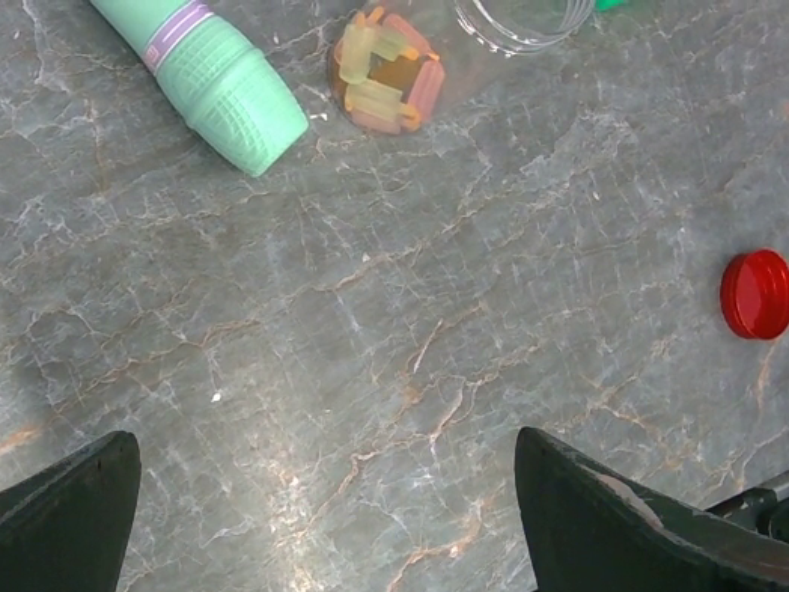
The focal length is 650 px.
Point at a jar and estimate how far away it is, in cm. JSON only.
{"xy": [422, 51], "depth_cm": 32.6}
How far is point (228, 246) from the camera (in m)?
0.312
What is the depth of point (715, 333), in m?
0.452
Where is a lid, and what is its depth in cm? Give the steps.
Pixel: (759, 292)
Opposite edges: (758, 250), (758, 339)
Span in pixels = 339 - 250 = 89 px
True span ≈ 6.2 cm
Distance from the camera = focal length × true span / span in pixels = 650 × 6.2 / 89 = 45.3 cm
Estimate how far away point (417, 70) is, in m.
0.327
